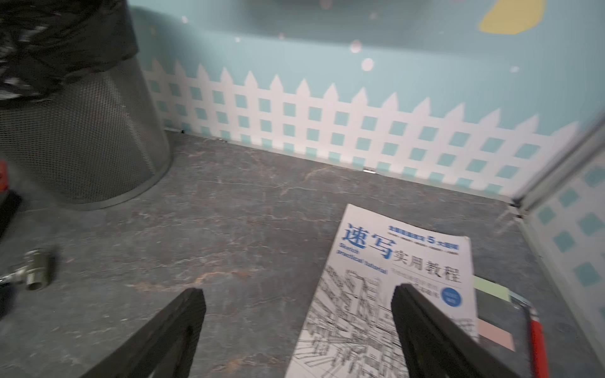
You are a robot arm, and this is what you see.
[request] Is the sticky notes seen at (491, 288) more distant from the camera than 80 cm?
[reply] No.
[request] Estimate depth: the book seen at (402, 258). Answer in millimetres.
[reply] 348 mm.
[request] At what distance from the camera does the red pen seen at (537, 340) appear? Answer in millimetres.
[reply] 270 mm.
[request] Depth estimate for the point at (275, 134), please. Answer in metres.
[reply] 0.525 m.
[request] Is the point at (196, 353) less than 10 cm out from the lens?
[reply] No.
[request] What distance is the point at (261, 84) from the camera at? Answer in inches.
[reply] 18.1 in.
